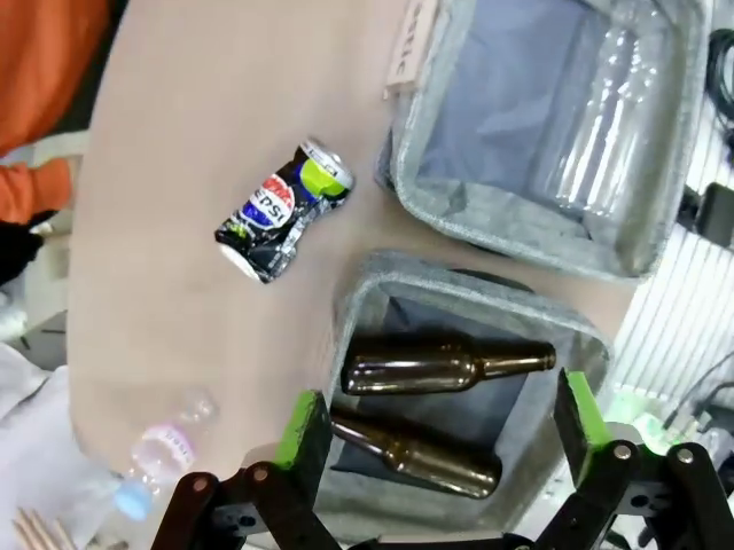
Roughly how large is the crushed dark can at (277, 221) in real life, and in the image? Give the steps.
Actual span ≈ 12.0 cm
Edges: (236, 263), (340, 158)
Span in the image = √((340 − 236)² + (263 − 158)²) = 148 px
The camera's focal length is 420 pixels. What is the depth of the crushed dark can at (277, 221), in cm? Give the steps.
Depth = focal length × actual span / span in the image = 420 × 12.0 / 148 = 34.1 cm
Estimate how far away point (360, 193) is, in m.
0.361
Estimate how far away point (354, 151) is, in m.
0.352
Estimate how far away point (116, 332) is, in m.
0.414
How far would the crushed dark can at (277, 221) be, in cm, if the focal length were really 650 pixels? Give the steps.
Depth = focal length × actual span / span in the image = 650 × 12.0 / 148 = 52.7 cm
